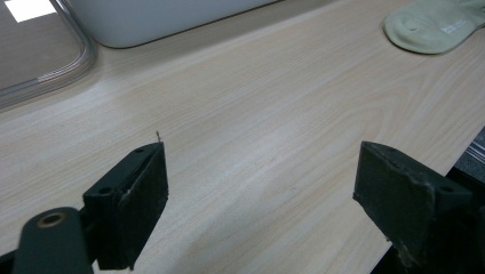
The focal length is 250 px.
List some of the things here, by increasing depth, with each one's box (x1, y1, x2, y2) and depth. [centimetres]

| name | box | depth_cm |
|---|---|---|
| gray plastic bin | [65, 0, 275, 48] | 18.9 |
| clear plastic tray | [0, 0, 96, 111] | 19.9 |

